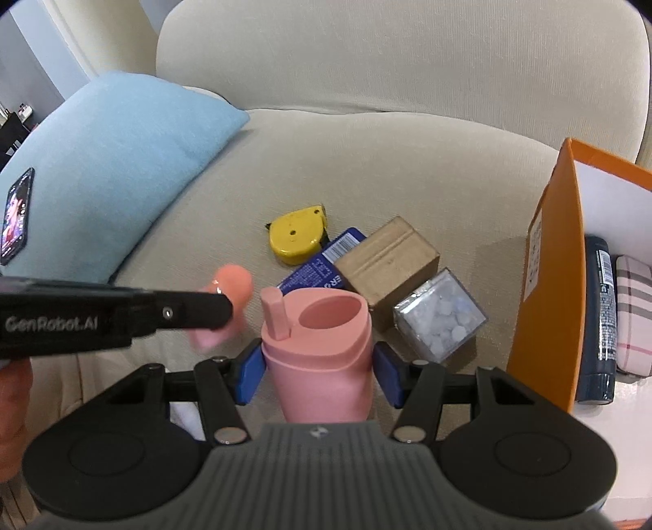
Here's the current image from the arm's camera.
Depth check: which is nearer the camera, the spot at pixel (402, 91) or the spot at pixel (300, 321)? Answer in JSON.
Answer: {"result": "spot at pixel (300, 321)"}
How far does the spot at pixel (300, 321) sit from the spot at pixel (553, 458)? Give it in m. Answer in JSON.
Answer: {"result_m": 0.104}
in the picture how much farther away the spot at pixel (211, 126) is than the spot at pixel (366, 515)
Give it in m. Answer in JSON.
Answer: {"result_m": 0.311}
So how far away from us is the spot at pixel (553, 458) in this picture? Give it in m. Answer in JSON.
Answer: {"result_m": 0.040}
Estimate depth: the spot at pixel (137, 215). Give it in m. Answer in JSON.
Answer: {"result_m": 0.324}
Depth reading at the spot at pixel (549, 100)? Give it in m. Answer in JSON.
Answer: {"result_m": 0.227}
Can you estimate how far the spot at pixel (366, 515) is from the spot at pixel (549, 100)? Give it in m. Answer in JSON.
Answer: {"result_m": 0.382}
